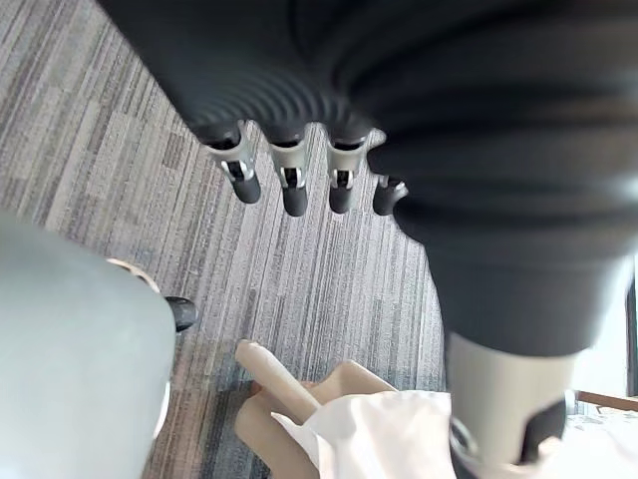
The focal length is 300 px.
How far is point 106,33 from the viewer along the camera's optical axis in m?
0.594

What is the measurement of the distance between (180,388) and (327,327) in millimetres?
351

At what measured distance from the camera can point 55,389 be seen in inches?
4.27

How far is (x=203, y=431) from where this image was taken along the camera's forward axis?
2.016 ft

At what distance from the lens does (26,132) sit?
1.724 feet

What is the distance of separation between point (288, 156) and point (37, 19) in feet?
2.467

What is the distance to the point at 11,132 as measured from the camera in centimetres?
51.5

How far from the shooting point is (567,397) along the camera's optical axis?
6.2 cm

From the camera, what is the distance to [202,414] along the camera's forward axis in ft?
2.021

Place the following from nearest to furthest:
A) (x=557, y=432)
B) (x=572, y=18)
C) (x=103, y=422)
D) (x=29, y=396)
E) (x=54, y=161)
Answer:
(x=572, y=18) → (x=557, y=432) → (x=29, y=396) → (x=103, y=422) → (x=54, y=161)

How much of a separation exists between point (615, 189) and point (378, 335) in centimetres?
85.9

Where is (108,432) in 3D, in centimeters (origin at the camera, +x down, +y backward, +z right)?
(7.6, -12.7, -9.2)

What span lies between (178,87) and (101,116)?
0.678 metres

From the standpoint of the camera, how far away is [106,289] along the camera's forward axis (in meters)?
0.143

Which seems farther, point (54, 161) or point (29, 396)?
point (54, 161)

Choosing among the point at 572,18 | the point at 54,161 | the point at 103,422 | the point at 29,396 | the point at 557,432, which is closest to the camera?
the point at 572,18

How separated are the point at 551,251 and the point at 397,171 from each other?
0.030m

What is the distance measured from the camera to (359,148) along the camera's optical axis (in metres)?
0.127

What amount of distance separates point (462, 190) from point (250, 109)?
6.4 cm

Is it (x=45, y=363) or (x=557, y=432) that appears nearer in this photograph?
(x=557, y=432)

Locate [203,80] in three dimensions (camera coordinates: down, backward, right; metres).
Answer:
(-0.043, -0.075, -0.031)

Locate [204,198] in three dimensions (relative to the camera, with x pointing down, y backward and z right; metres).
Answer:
(-0.117, -0.661, -0.269)

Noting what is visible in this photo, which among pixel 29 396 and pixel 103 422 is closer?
pixel 29 396
